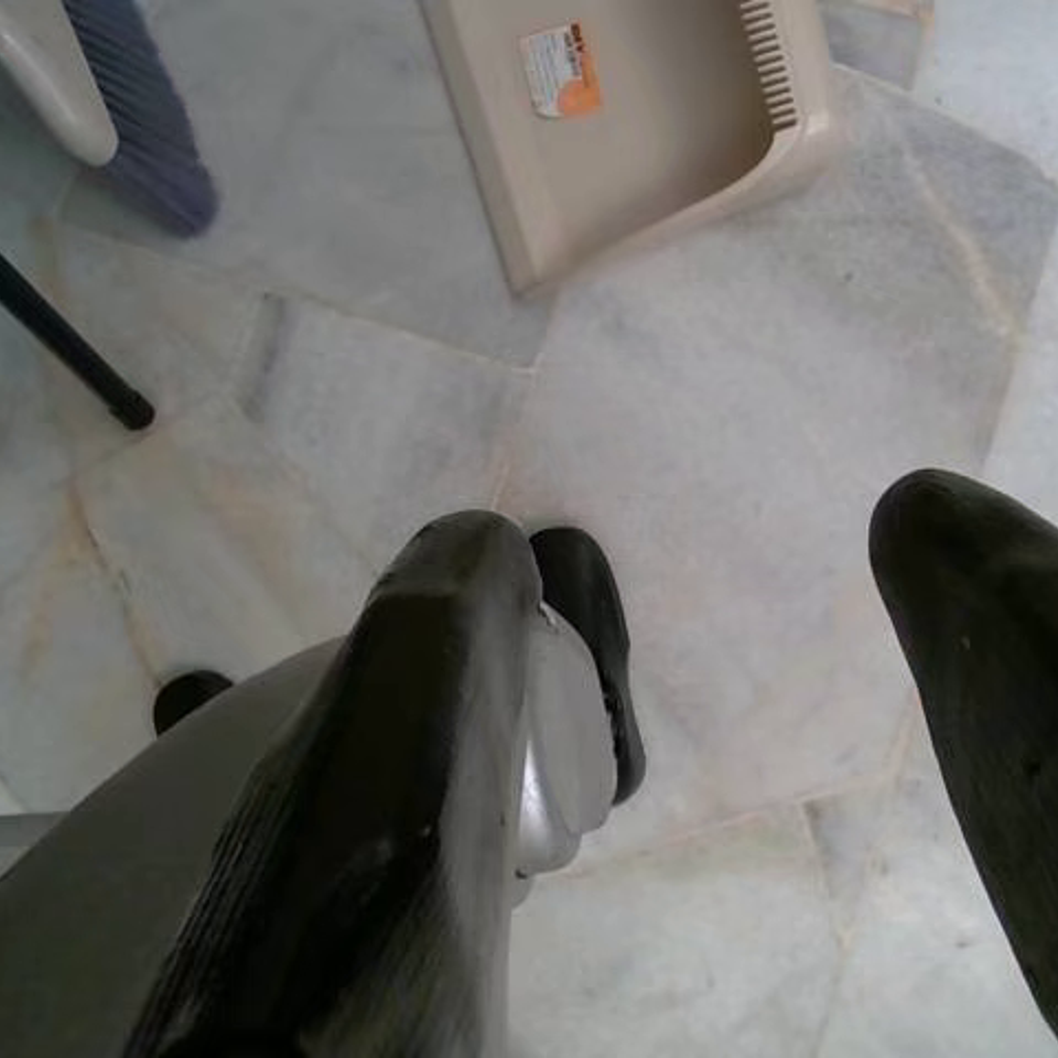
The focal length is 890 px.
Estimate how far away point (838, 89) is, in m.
0.612
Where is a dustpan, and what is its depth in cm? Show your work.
Location: (624, 122)
Opposite edges: (470, 148), (823, 37)
Size in pixels = sqrt((823 - 470)^2 + (148 - 37)^2) = 370 px
Real size: about 24.3 cm
Depth = focal length * real size / size in pixels = 890 * 24.3 / 370 = 58.5 cm
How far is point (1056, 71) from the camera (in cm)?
61.2
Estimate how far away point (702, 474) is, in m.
0.627
